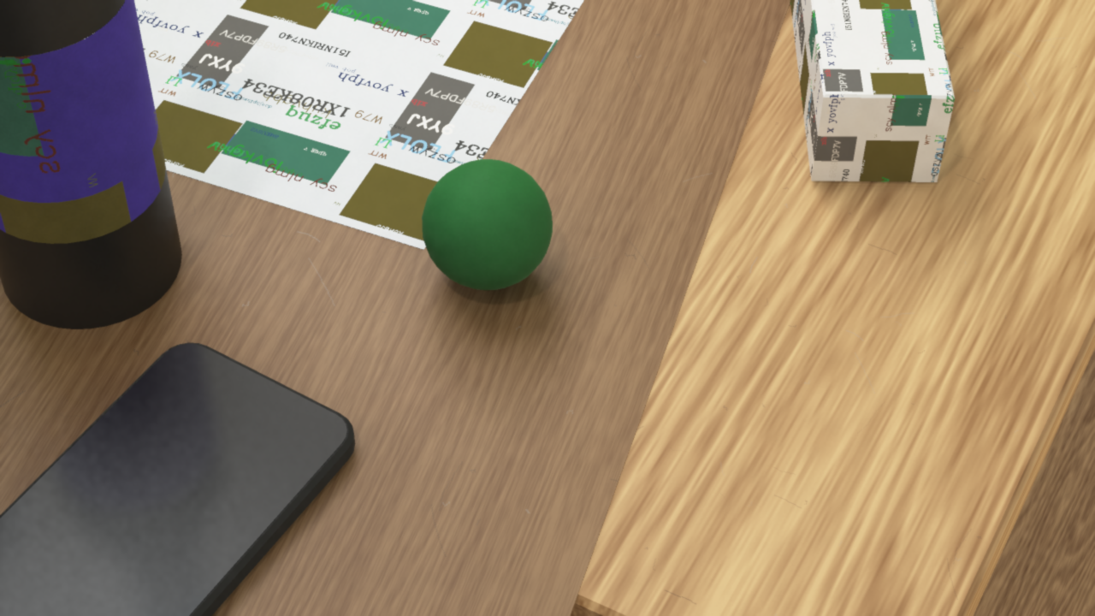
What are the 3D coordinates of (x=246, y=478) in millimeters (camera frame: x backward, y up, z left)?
(-581, -51, 90)

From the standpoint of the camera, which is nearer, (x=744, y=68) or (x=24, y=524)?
(x=24, y=524)

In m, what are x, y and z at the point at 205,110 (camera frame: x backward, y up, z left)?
(-0.704, 0.071, 0.124)

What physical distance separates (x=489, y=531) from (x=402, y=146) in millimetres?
171

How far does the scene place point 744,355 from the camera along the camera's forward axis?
627mm

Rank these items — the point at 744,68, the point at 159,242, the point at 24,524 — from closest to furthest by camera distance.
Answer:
1. the point at 24,524
2. the point at 159,242
3. the point at 744,68

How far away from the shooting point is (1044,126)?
0.702 metres

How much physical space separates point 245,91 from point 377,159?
62 millimetres

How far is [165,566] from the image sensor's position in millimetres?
559

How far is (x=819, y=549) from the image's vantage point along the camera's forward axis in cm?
57.6

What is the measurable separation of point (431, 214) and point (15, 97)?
13.6 cm

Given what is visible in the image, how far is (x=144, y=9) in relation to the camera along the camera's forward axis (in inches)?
29.22

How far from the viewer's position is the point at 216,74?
0.717m

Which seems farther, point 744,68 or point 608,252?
point 744,68

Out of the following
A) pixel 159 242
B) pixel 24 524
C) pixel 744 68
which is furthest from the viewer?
pixel 744 68

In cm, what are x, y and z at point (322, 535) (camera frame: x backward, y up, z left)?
(-57.7, -6.8, 6.7)

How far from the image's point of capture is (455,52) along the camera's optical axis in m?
0.726

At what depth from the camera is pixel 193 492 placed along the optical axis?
57.7cm

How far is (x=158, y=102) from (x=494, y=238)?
0.164 m

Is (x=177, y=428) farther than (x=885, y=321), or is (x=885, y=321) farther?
(x=885, y=321)

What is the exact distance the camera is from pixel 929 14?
680mm

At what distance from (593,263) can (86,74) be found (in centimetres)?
18.3

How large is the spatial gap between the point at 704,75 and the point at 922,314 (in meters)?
0.135
